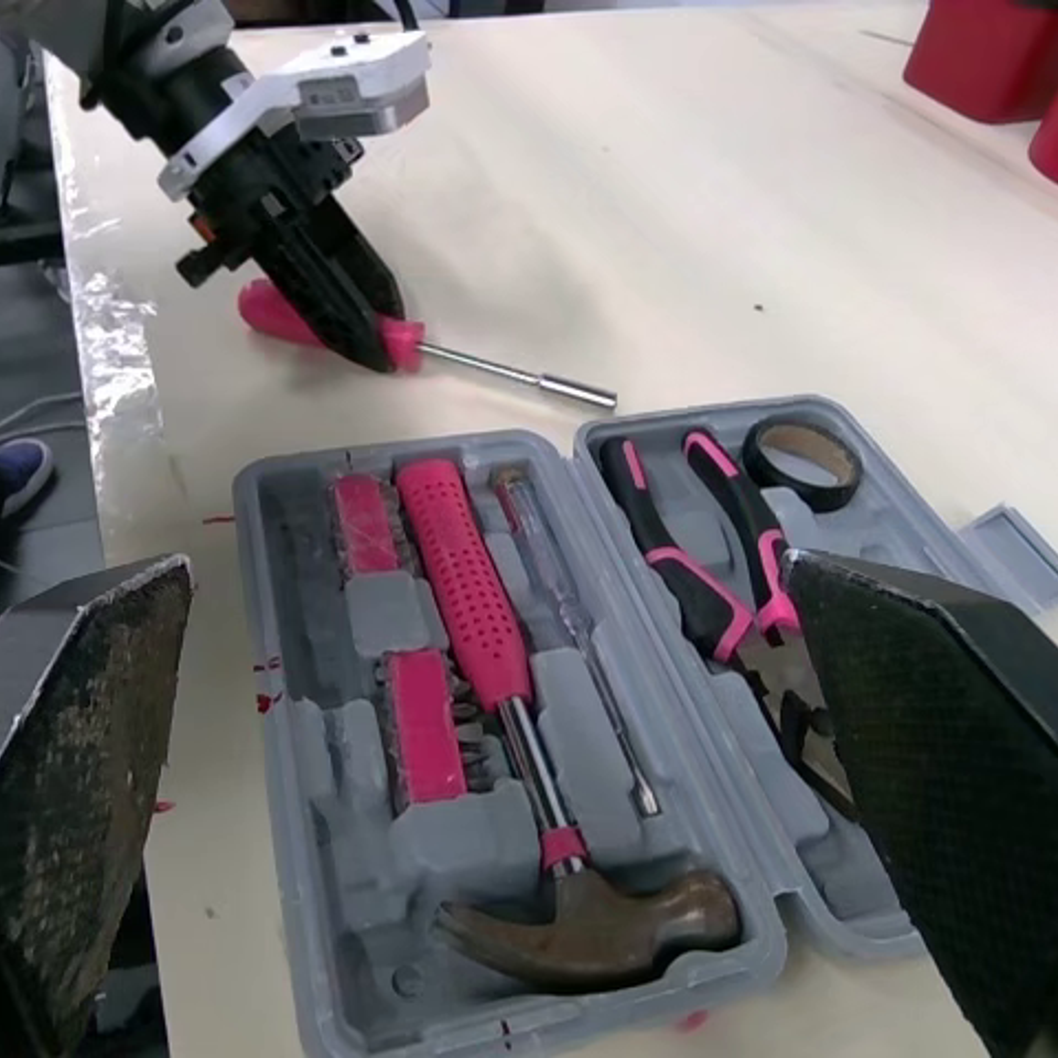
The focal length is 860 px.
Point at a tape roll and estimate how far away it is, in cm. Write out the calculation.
Position in the image: (814, 446)
Edges: (747, 434), (856, 487)
Apparent size = √((856 − 747)² + (487 − 434)²) = 121 px
Actual size ≈ 4.3 cm
Depth = focal length × actual size / apparent size = 860 × 4.3 / 121 = 30.6 cm
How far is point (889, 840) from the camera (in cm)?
8.3
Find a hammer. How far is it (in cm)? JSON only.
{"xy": [605, 942], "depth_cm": 20.6}
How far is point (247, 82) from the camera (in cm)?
32.3
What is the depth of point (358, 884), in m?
0.218
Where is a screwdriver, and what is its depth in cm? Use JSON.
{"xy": [265, 309], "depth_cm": 37.2}
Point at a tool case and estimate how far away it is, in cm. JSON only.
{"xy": [369, 869], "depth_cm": 22.1}
